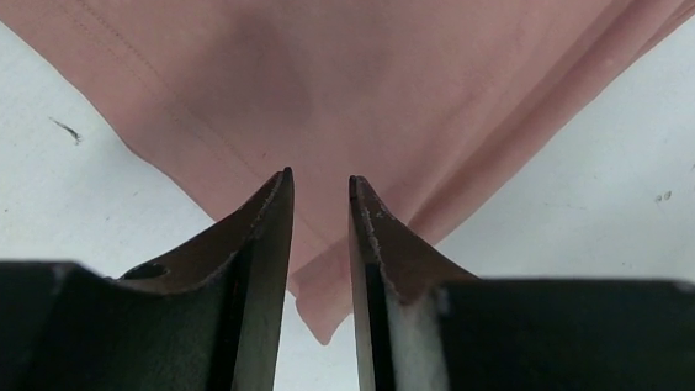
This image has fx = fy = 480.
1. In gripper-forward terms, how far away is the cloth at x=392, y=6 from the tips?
0.079 m.
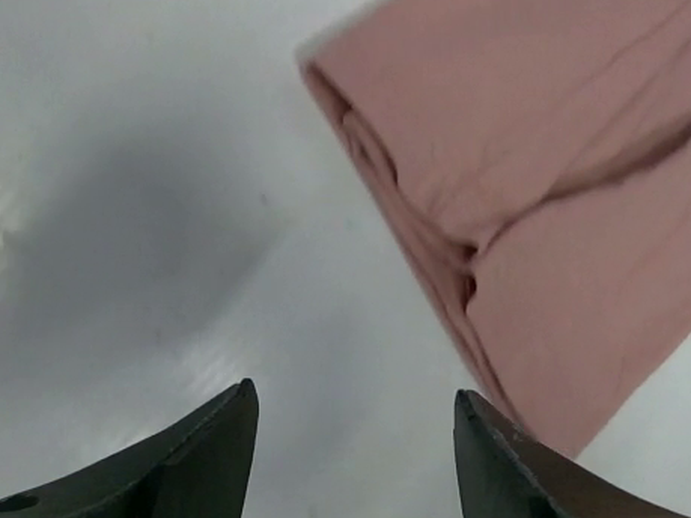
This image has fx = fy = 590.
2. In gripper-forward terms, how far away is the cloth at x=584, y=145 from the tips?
0.176 m.
